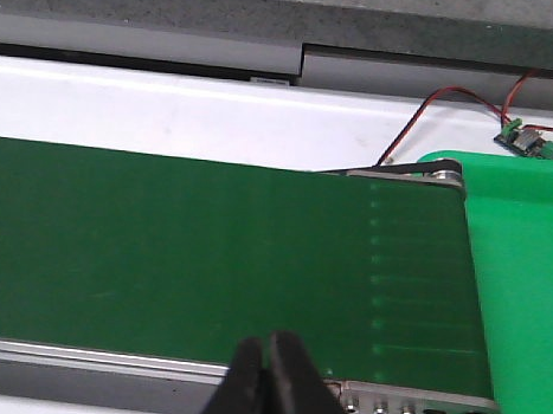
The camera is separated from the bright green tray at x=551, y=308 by 0.401 m.
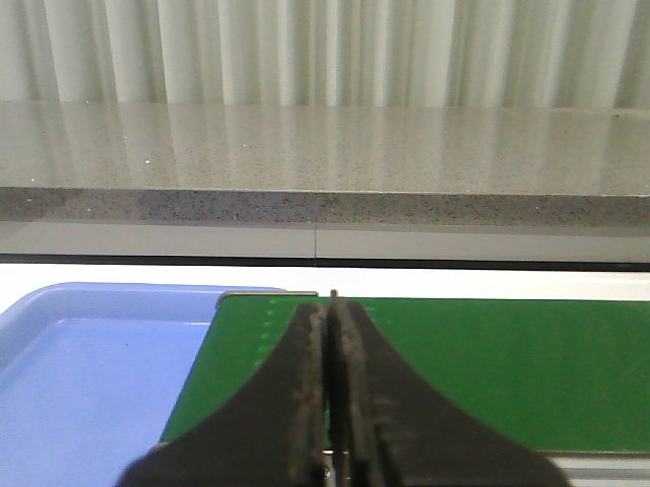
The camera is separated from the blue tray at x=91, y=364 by 0.415 m.
